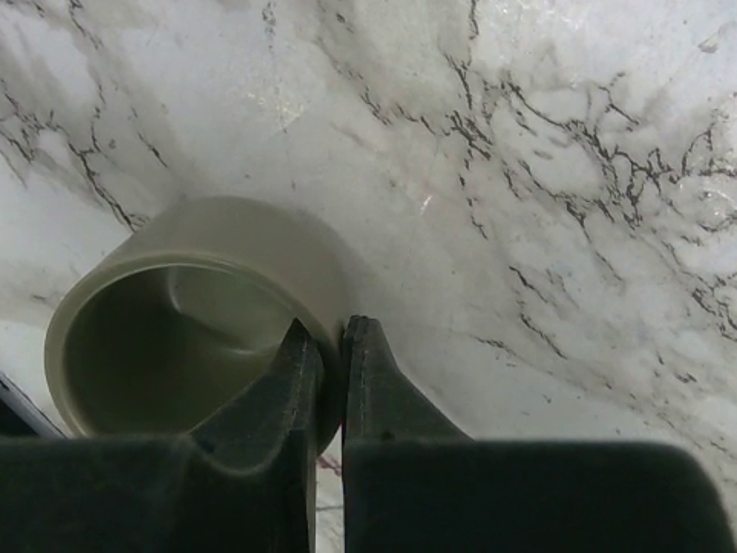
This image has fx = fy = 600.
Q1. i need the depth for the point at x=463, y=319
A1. 17.1 cm.

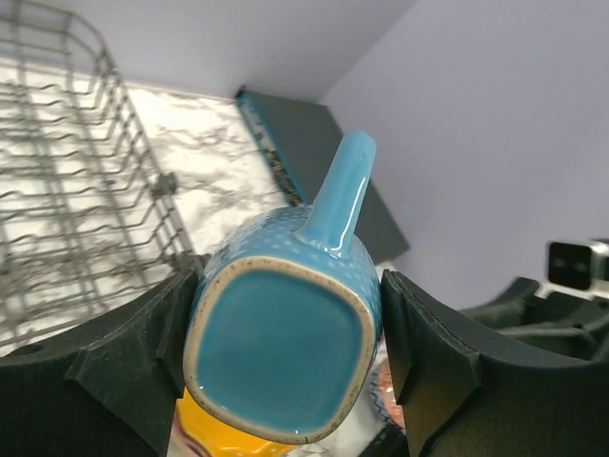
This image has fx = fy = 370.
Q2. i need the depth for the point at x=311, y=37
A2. 77.0 cm.

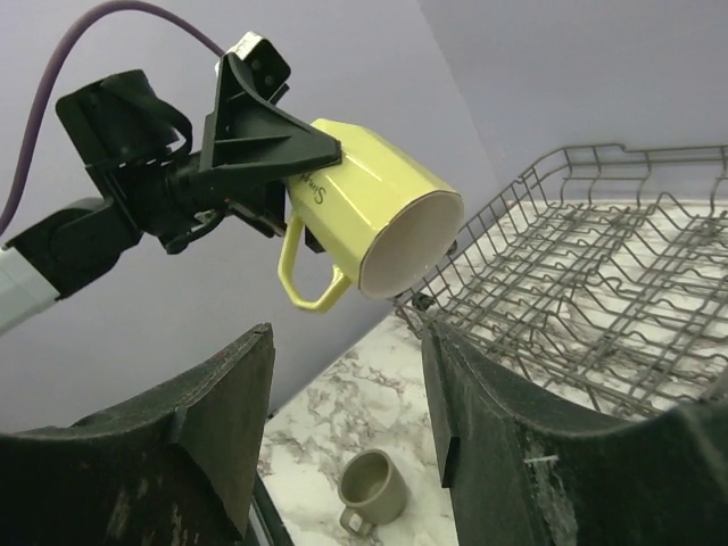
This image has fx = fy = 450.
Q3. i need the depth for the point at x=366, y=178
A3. 24.9 cm.

